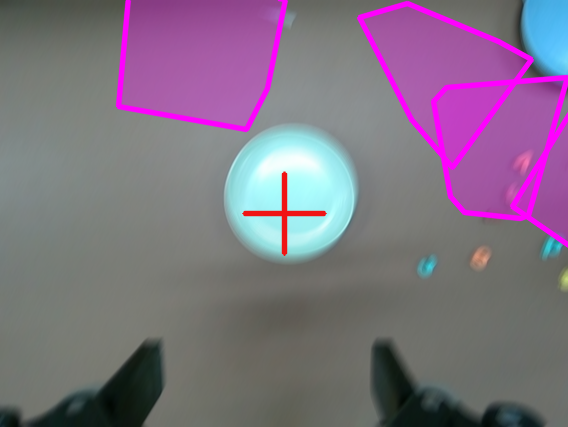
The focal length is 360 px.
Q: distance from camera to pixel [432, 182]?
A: 550 mm.
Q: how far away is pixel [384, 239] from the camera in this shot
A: 562 mm.
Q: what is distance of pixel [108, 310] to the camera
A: 592 mm.
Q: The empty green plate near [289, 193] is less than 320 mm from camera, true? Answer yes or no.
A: No.
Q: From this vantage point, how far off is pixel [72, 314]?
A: 595 mm.
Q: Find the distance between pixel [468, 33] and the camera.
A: 528 mm.
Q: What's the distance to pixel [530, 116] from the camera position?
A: 535 mm.
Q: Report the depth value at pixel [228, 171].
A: 563 mm.
